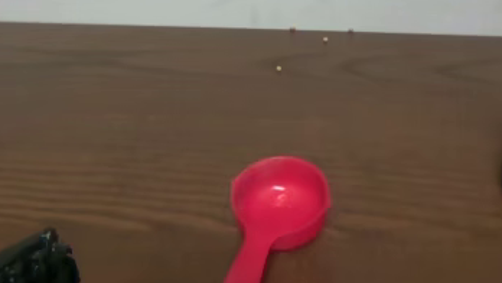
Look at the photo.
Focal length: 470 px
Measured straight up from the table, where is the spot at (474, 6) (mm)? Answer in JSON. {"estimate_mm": 41}
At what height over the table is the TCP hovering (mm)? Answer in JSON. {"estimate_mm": 166}
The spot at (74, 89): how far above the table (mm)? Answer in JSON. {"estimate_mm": 0}
